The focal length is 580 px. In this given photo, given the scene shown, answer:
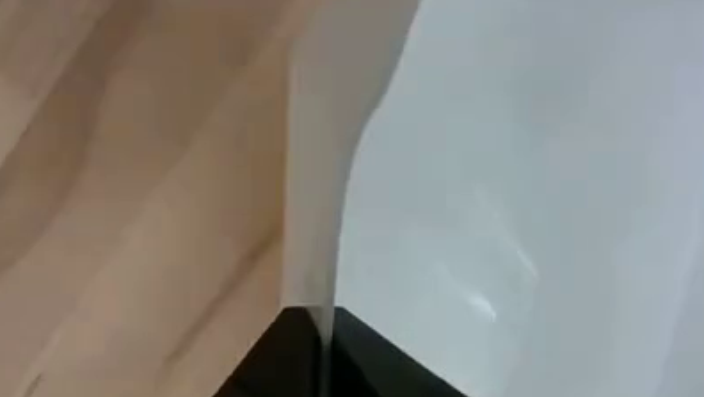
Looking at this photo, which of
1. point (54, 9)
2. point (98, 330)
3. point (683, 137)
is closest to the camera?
point (54, 9)

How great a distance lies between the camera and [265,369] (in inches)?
2.99

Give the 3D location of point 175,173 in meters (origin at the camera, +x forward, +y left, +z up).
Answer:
(0.195, 0.061, 0.009)

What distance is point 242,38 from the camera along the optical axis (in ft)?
0.62

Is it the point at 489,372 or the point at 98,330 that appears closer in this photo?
the point at 98,330

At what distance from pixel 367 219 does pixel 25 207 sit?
0.12 m

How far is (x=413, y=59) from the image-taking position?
0.20 meters

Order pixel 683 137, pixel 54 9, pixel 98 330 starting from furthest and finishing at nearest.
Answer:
pixel 683 137, pixel 98 330, pixel 54 9

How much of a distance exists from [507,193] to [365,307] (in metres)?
0.07

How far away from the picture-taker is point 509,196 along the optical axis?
0.22 m

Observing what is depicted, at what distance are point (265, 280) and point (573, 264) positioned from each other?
115mm

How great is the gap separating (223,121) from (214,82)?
1.3cm

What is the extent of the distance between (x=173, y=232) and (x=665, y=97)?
0.18m

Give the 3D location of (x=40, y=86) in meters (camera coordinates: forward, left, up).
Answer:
(0.179, 0.101, 0.037)

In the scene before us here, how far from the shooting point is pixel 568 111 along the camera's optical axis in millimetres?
215

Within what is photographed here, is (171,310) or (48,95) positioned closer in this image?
(48,95)

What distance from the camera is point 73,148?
186 millimetres

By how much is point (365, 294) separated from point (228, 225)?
56 mm

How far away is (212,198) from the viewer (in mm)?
200

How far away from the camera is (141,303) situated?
0.20m

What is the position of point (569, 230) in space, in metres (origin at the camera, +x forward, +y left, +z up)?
(0.225, -0.079, -0.012)

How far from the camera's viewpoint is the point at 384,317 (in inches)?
8.55

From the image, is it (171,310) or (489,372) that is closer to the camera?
(171,310)
